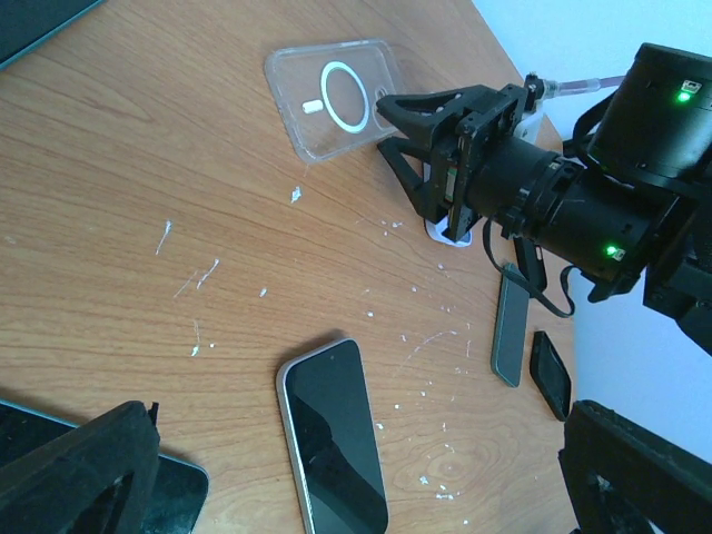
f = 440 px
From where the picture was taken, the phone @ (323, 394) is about two hundred seventy-five millimetres away.
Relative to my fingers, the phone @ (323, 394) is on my left.
